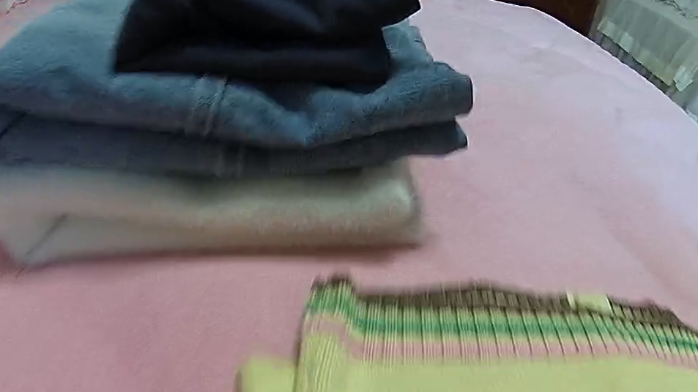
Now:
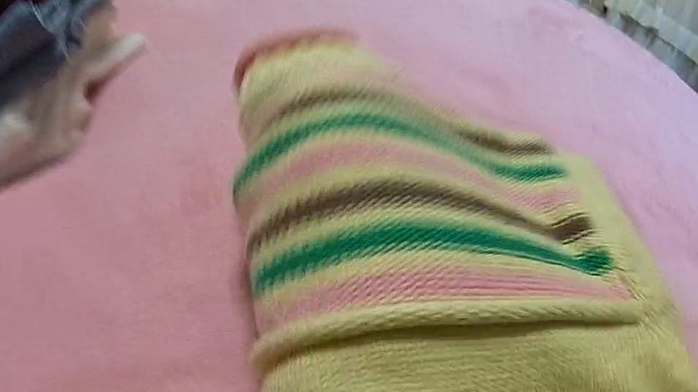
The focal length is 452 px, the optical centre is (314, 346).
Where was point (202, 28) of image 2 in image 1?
hidden
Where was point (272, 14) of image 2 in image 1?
[523, 117]
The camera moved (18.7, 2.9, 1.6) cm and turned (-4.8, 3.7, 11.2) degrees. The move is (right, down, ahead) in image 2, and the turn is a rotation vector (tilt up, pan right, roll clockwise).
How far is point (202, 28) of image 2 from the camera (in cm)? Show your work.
In image 1: hidden, so can't triangulate
Estimated depth ≈ 35.4 cm
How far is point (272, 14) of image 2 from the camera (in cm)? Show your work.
In image 1: (523, 117)
Lens distortion: too large to triangulate
Estimated depth ≈ 37.1 cm
